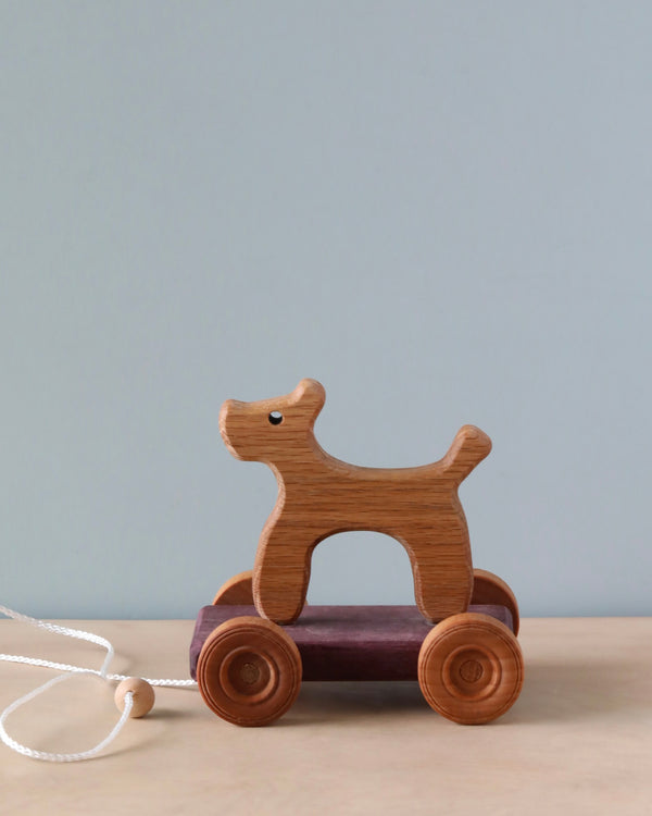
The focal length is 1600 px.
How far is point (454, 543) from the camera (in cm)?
73.4
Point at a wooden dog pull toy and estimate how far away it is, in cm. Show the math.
Position in the image: (353, 634)
Edge pixels: (220, 429), (513, 703)
Size in pixels = √((513 − 220)² + (703 − 429)²) = 401 px
Physical size ≈ 18.4 cm
Distance from the camera = focal length × physical size ÷ size in pixels = 1600 × 18.4 ÷ 401 = 73.4 cm
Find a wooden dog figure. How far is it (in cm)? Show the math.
Position in the image: (350, 504)
Edge pixels: (222, 436), (469, 556)
Size in pixels = √((469 − 222)² + (556 − 436)²) = 275 px
Physical size ≈ 12.6 cm
Distance from the camera = focal length × physical size ÷ size in pixels = 1600 × 12.6 ÷ 275 = 73.3 cm
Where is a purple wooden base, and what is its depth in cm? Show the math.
Position in the image: (347, 640)
Edge pixels: (192, 638), (512, 627)
Size in pixels = √((512 − 192)² + (638 − 627)²) = 320 px
Physical size ≈ 14.6 cm
Distance from the camera = focal length × physical size ÷ size in pixels = 1600 × 14.6 ÷ 320 = 73.0 cm
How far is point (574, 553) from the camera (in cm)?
94.4
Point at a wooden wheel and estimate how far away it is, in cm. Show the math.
Position in the image: (471, 668)
Edge pixels: (466, 613), (475, 724)
Size in pixels = √((475 − 466)² + (724 − 613)²) = 111 px
Physical size ≈ 5.0 cm
Distance from the camera = focal length × physical size ÷ size in pixels = 1600 × 5.0 ÷ 111 = 72.1 cm
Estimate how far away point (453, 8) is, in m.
0.906
